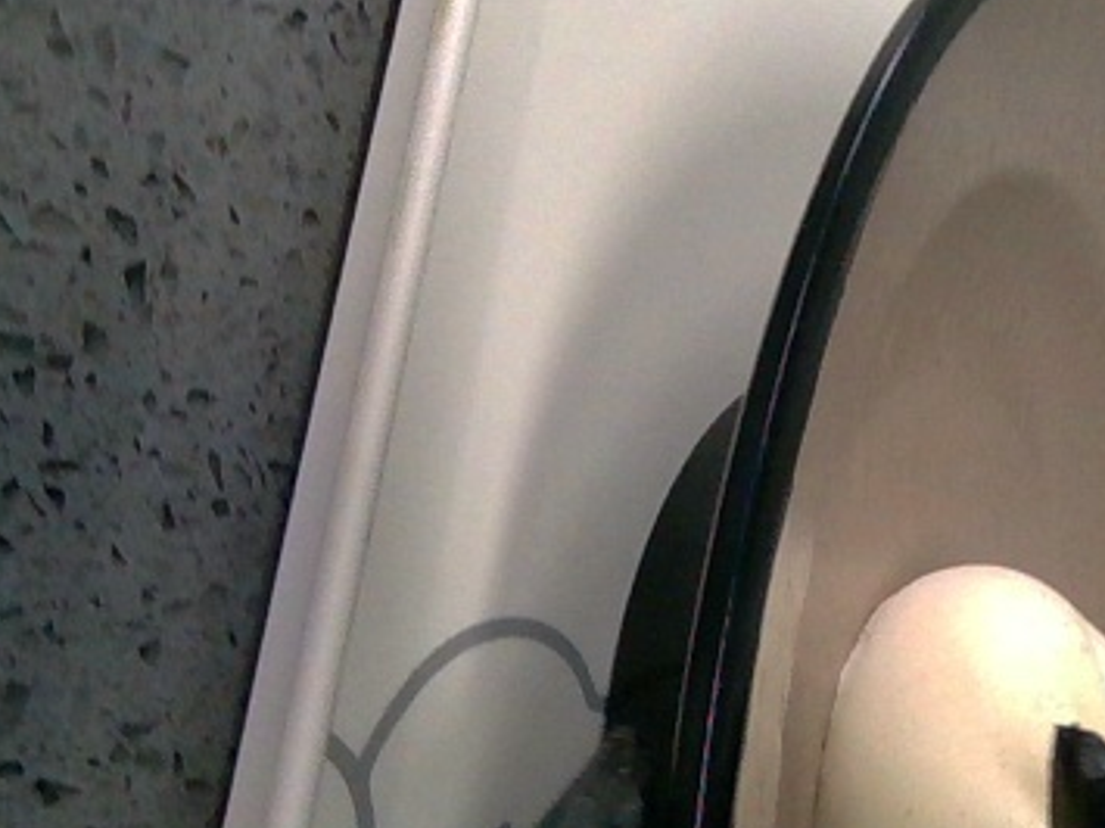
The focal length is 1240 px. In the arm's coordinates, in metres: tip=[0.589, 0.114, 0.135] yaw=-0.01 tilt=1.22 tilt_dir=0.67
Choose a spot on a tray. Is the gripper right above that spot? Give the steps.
Tray: at (670, 101)
Spot straight below the gripper: (371, 735)
Error right in the picture ≈ 0.046 m
Error up in the picture ≈ 0.080 m
Picture right, in the arm's axes = (cos(yaw), sin(yaw)) = (cos(-0.01), sin(-0.01)) = (1.000, -0.010)
Picture up, in the arm's axes = (-sin(yaw), cos(yaw)) = (0.010, 1.000)
Move = error right × picture right + error up × picture up = 0.046 × (1.000, -0.010) + 0.080 × (0.010, 1.000) = (0.047, 0.080) m
New position = tip + move = (0.589, 0.114) + (0.047, 0.080) = (0.636, 0.194) m
Distance to move = √(0.047² + 0.080²) = 0.093 m
Lined up (within 0.02 m)? 0.093 ≥ 0.02, so no
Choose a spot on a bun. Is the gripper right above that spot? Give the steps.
Bun: at (935, 820)
Spot straight below the gripper: (371, 735)
Error right in the picture ≈ 0.048 m
Error up in the picture ≈ -0.012 m
Picture right, in the arm's axes = (cos(yaw), sin(yaw)) = (cos(-0.01), sin(-0.01)) = (1.000, -0.010)
Picture up, in the arm's axes = (-sin(yaw), cos(yaw)) = (0.010, 1.000)
Move = error right × picture right + error up × picture up = 0.048 × (1.000, -0.010) + (-0.012) × (0.010, 1.000) = (0.048, -0.012) m
New position = tip + move = (0.589, 0.114) + (0.048, -0.012) = (0.637, 0.102) m
Distance to move = √(0.048² + (-0.012)²) = 0.049 m
Lined up (within 0.02 m)? 0.049 ≥ 0.02, so no
